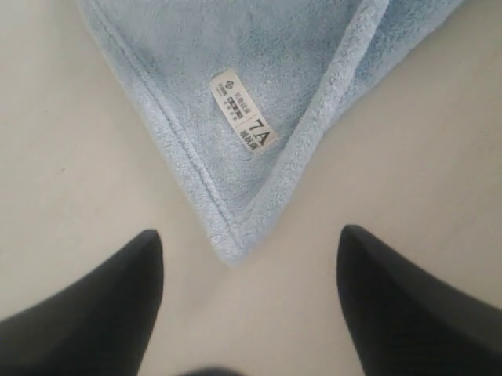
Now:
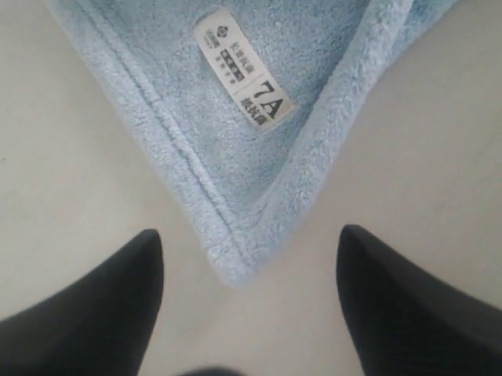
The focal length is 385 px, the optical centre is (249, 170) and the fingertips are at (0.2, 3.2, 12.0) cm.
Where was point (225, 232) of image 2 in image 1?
[224, 226]
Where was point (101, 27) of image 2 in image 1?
[145, 78]
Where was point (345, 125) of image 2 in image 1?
[309, 150]
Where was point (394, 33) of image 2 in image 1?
[340, 91]
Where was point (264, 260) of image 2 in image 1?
[251, 244]
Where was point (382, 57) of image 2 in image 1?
[333, 106]
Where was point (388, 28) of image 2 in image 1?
[336, 88]
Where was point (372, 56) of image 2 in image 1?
[326, 105]
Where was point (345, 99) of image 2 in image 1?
[308, 132]
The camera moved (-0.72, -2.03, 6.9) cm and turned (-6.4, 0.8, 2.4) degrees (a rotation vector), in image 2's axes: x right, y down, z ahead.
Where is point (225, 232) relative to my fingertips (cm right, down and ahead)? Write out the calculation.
Match in image 1: (224, 226)
Lens distortion: small
Without the rotation = (224, 226) rotated by (6.4, -0.8, -2.4) degrees = (220, 184)
Shift in y = 184 - 232 = -48 px
Pixels from centre = 184 - 170 = 14 px
Depth = (focal length * move down - pixels from centre * move ahead) / shift = (385 * (-2.03) - 14 * 6.9) / (-48) = (-781.55 - 96.6) / (-48) = -878.15 / (-48) = 18.3 cm
Right of the camera = (x - centre x) * depth / focal length = (225 - 249) * 18.3 / 385 = -1.1 cm
Down from the camera = (y - centre y) * depth / focal length = (232 - 170) * 18.3 / 385 = 2.9 cm
From the fingertips = (right, down, depth) - fingertips = (-1.1, 2.9, 18.3) - (0.2, 3.2, 12.0) = (-1.3, -0.3, 6.3) cm
Between the fingers? no
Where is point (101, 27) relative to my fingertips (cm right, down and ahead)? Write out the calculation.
Match in image 1: (145, 78)
Lens distortion: small
Without the rotation = (145, 78) rotated by (6.4, -0.8, -2.4) degrees = (131, 35)
Shift in x = 131 - 101 = 30 px
Pixels from centre = 131 - 249 = -118 px
Depth = (focal length * move right - pixels from centre * move ahead) / shift = (385 * (-0.72) - (-118) * 6.9) / 30 = (-277.2 - (-814.2)) / 30 = 537 / 30 = 17.9 cm
Right of the camera = (x - centre x) * depth / focal length = (101 - 249) * 17.9 / 385 = -6.9 cm
Down from the camera = (y - centre y) * depth / focal length = (27 - 170) * 17.9 / 385 = -6.6 cm
From the fingertips = (right, down, depth) - fingertips = (-6.9, -6.6, 17.9) - (0.2, 3.2, 12.0) = (-7.1, -9.8, 5.9) cm
Between the fingers? no
